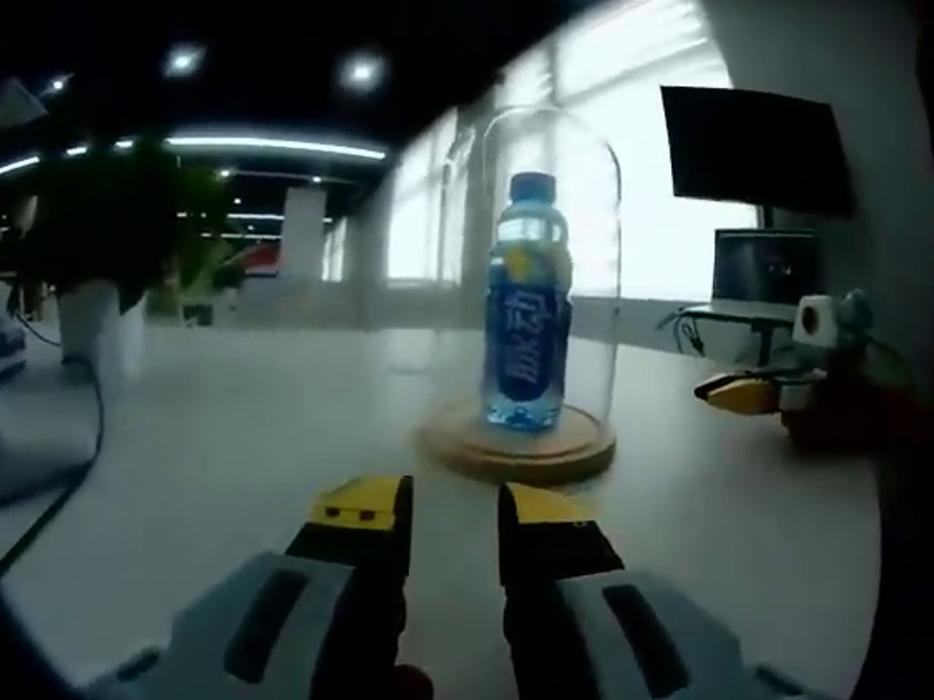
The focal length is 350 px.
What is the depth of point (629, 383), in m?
0.517
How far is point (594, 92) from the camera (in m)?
1.648
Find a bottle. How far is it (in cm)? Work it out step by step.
Position in the image: (530, 268)
Opposite edges: (488, 299), (569, 303)
Span in pixels = sqrt((569 - 488)**2 + (303 - 299)**2) = 81 px
Real span ~ 6.4 cm
Distance from the camera = focal length * real span / span in pixels = 350 * 6.4 / 81 = 27.7 cm
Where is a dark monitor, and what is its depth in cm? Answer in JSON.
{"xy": [745, 276], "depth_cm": 81.2}
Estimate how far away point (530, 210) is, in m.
0.261
